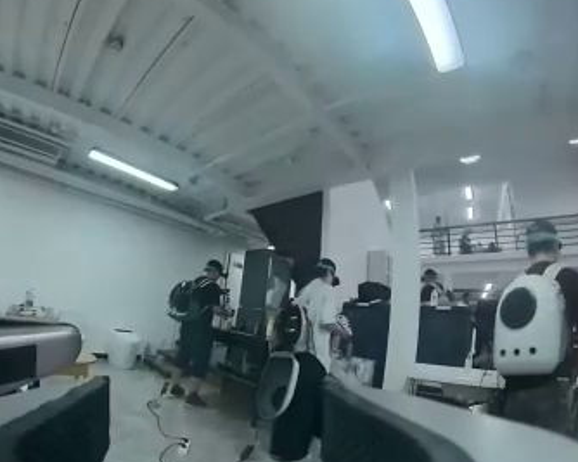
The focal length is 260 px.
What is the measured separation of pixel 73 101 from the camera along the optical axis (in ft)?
6.116

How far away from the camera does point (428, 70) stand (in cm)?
180.7

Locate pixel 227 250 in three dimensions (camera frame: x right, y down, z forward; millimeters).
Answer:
(-1274, 396, 5370)

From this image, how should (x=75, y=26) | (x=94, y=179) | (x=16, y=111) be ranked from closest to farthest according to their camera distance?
(x=75, y=26) < (x=16, y=111) < (x=94, y=179)

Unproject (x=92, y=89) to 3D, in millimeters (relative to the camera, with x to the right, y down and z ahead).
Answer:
(-1719, -1395, 1831)

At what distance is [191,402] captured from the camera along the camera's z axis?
231.2 centimetres

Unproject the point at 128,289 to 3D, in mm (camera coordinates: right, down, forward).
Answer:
(-2479, 922, 3505)

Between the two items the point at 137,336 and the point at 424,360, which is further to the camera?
the point at 137,336

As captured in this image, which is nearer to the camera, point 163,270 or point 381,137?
point 381,137

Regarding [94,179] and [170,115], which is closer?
[170,115]

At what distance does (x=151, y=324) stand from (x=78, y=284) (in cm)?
140.0

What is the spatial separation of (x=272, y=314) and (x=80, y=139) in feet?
10.535

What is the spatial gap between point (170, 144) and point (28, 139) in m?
1.735

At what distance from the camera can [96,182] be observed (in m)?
3.063

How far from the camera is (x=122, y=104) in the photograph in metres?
2.090

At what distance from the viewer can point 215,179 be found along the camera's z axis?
3.266 m

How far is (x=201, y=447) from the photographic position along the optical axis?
1509 millimetres

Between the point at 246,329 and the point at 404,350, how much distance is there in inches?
72.13

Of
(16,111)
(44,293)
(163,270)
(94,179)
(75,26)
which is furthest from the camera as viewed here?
(163,270)

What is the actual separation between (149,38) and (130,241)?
3102 millimetres

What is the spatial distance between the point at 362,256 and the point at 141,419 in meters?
3.454

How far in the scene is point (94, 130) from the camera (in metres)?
2.108

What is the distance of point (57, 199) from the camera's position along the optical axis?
276.1 cm
